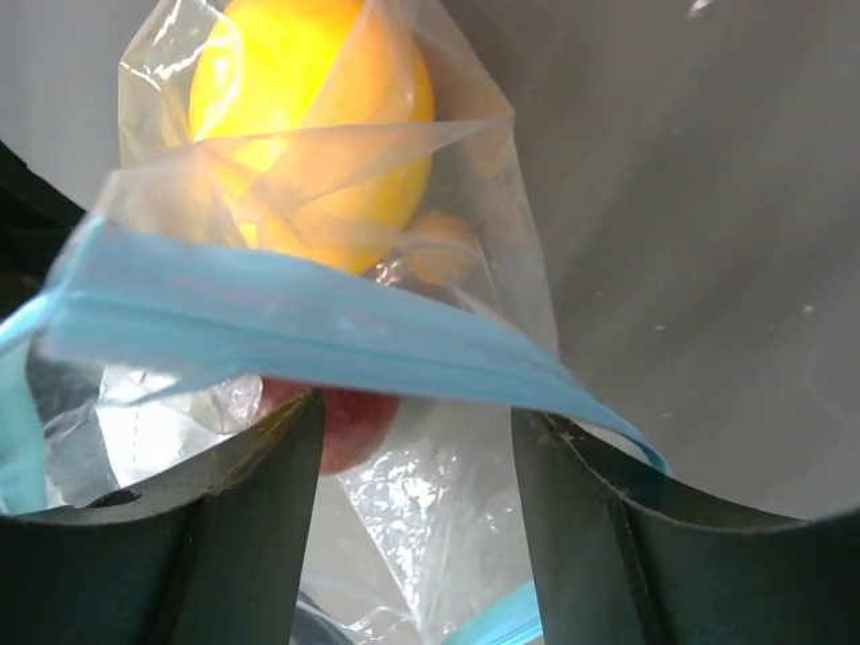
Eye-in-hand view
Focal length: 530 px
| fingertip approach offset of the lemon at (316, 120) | 5 centimetres |
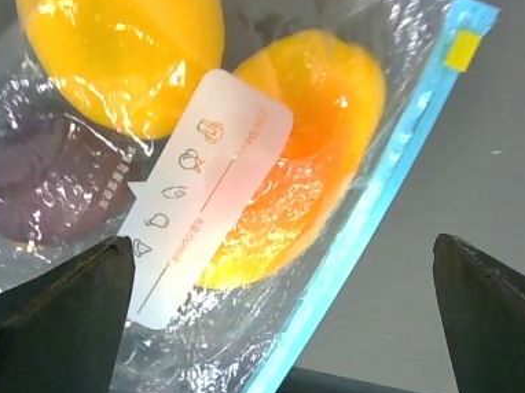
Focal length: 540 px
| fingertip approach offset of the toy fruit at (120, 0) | 6 centimetres |
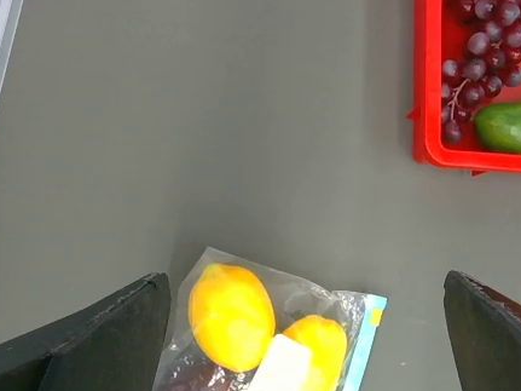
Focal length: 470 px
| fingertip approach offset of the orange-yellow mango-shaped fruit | 7 centimetres |
